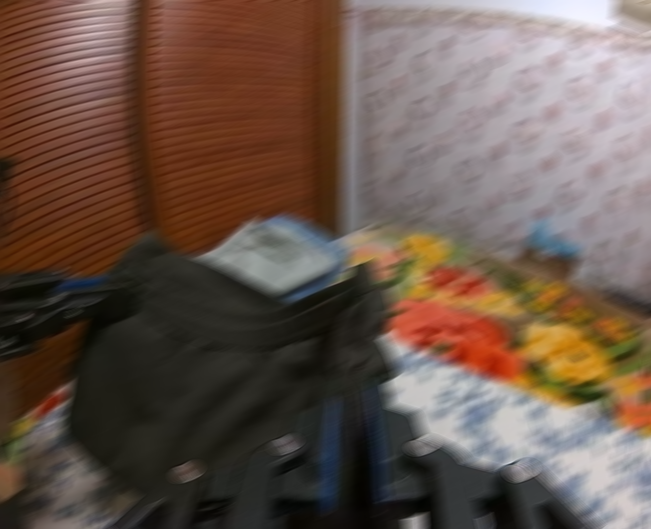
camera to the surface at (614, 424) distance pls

About 220 millimeters from the camera.

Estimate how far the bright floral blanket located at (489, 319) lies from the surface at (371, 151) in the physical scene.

Roughly 1604 millimeters in a straight line.

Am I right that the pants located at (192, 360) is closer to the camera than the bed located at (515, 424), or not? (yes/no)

Yes.

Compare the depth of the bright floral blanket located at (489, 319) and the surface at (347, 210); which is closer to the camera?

Should be the bright floral blanket located at (489, 319).

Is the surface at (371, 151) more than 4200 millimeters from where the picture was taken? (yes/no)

No.

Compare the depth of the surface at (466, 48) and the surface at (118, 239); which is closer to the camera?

It looks like the surface at (118, 239) is nearer.

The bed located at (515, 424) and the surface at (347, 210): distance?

Around 2263 millimeters, point to point.

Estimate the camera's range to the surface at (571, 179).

It's roughly 1384 millimeters from the lens.

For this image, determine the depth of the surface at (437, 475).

The depth is 56 millimeters.

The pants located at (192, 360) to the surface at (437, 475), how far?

Approximately 136 millimeters.

